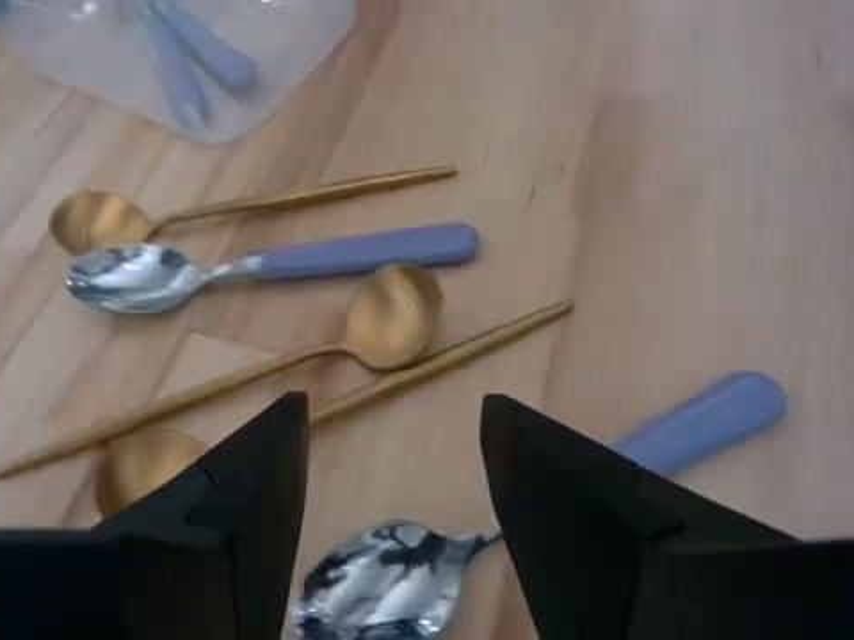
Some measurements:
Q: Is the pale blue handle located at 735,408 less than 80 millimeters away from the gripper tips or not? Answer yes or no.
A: No
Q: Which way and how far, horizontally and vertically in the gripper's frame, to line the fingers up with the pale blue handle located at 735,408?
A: Right: 11.5 centimeters, down: 3.3 centimeters
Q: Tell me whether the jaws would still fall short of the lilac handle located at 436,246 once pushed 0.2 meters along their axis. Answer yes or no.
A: No
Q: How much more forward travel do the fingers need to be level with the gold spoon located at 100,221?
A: 15.2 centimeters
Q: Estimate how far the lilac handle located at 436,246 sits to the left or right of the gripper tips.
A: Right: 2.4 centimeters
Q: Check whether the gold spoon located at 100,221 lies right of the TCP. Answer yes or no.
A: No
